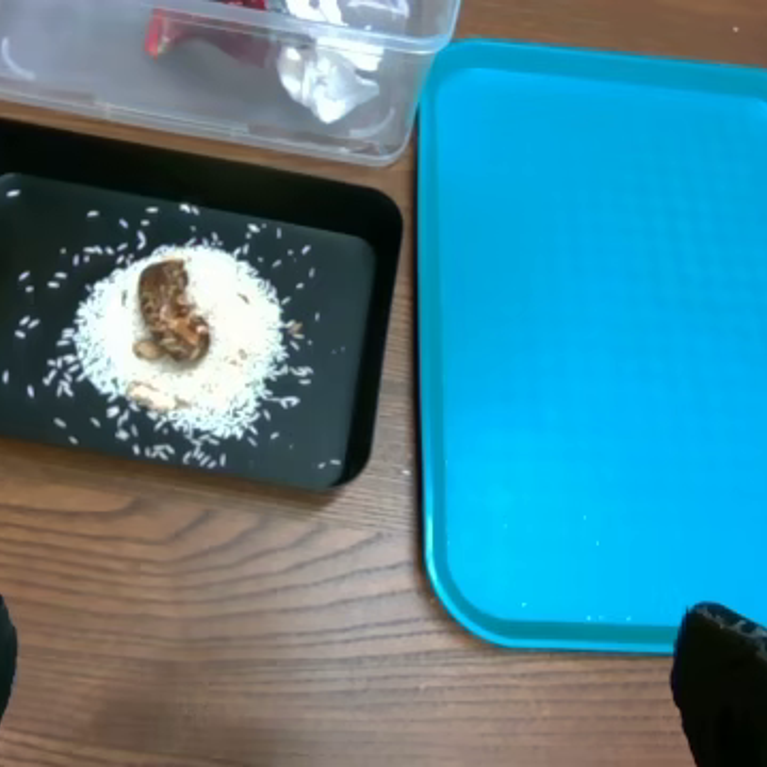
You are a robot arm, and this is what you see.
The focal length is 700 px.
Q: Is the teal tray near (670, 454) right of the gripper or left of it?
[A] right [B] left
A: A
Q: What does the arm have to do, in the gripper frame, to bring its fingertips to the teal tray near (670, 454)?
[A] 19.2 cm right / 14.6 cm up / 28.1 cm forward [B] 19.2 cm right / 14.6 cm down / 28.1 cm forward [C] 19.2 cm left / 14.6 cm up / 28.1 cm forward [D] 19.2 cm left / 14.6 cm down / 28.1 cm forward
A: B
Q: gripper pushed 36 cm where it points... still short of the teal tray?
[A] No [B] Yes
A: A
